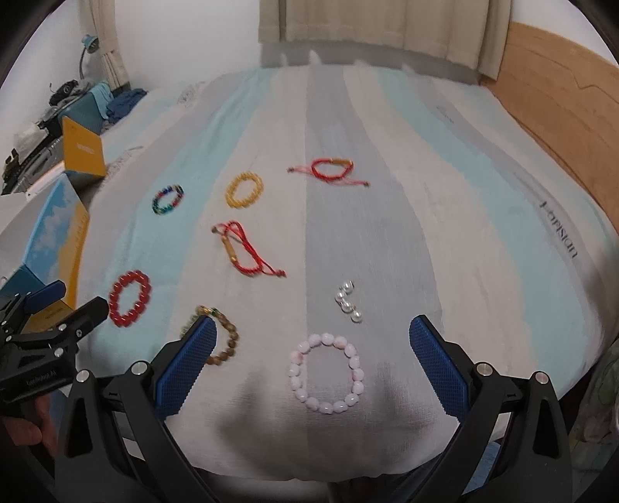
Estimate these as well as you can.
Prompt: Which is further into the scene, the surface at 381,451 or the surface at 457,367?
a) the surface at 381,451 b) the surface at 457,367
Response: a) the surface at 381,451

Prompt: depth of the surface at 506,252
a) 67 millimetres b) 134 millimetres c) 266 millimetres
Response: c) 266 millimetres

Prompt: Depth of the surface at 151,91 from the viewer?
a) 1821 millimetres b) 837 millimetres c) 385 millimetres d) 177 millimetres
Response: b) 837 millimetres

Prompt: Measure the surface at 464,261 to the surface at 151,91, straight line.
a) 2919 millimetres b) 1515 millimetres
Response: b) 1515 millimetres

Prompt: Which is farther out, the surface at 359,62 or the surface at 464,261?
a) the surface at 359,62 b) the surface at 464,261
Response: a) the surface at 359,62

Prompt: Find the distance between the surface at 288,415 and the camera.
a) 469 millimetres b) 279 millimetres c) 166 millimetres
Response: c) 166 millimetres

